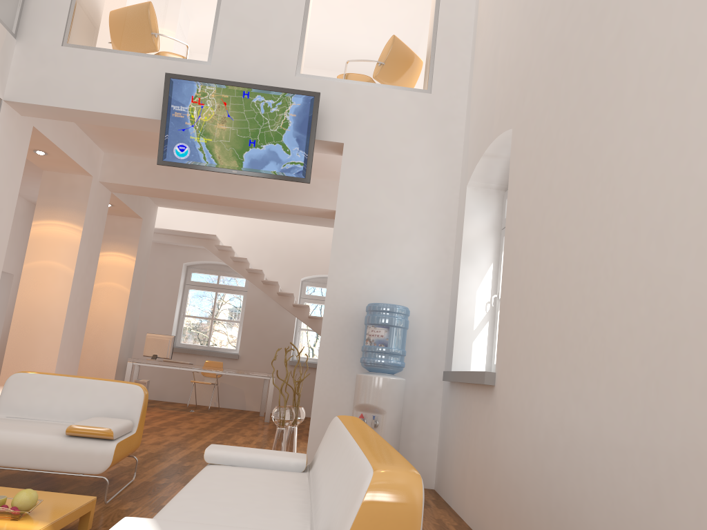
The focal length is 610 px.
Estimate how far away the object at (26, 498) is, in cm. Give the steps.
Edge pixels: (12, 500), (38, 500)
Physical size ≈ 11.3 cm
Size in the image = 38 - 12 = 26 px
Distance = focal length · physical size / size in the image = 610 · 11.3 / 26 = 265.1 cm
